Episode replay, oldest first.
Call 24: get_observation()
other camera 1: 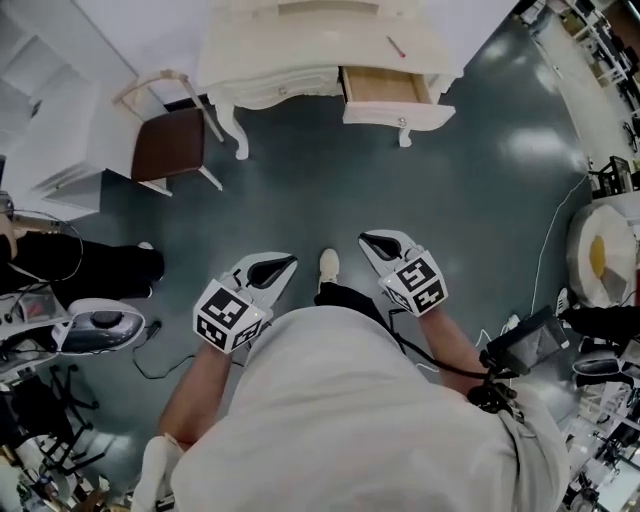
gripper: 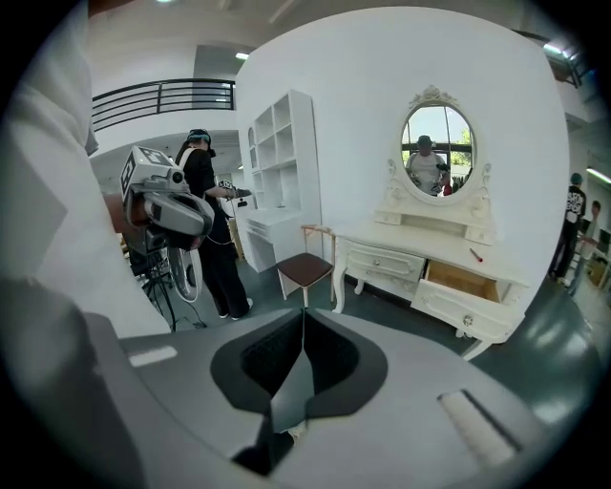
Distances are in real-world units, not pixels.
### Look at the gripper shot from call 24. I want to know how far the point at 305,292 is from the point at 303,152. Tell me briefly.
They're about 113.3 centimetres apart.

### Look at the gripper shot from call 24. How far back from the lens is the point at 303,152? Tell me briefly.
The depth is 112.0 centimetres.

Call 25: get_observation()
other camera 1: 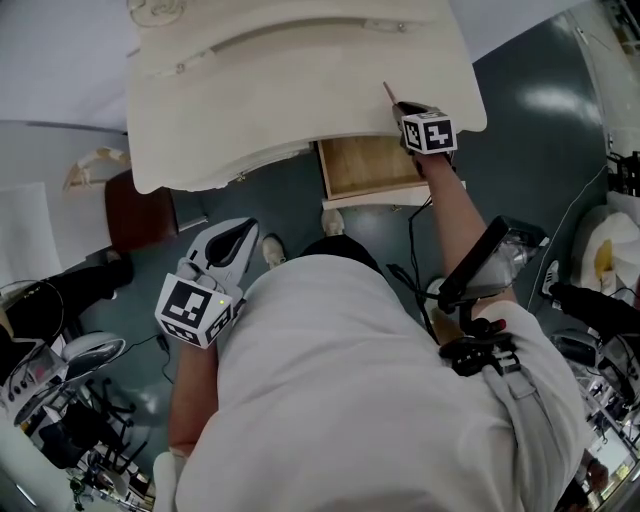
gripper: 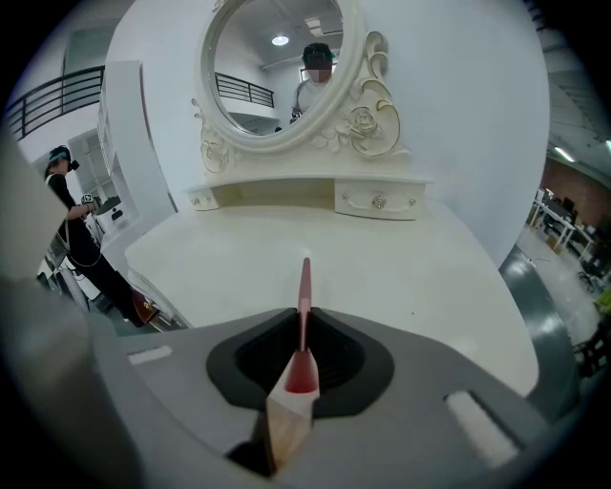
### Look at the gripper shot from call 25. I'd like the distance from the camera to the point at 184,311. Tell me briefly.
Approximately 14.9 centimetres.

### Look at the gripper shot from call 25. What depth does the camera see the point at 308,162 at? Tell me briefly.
Around 34.9 centimetres.

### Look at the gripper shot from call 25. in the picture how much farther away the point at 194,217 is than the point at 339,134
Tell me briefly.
The point at 194,217 is 13.3 centimetres farther back.

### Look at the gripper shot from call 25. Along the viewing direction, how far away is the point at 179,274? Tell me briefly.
Close to 20.5 centimetres.

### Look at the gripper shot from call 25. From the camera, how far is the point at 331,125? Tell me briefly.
Approximately 28.0 centimetres.

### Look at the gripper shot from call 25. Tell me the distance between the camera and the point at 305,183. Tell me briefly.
36.5 centimetres, roughly.

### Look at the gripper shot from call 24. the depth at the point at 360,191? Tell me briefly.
I'd say 104.4 centimetres.

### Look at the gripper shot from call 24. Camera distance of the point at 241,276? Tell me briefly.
Estimated at 172.3 centimetres.

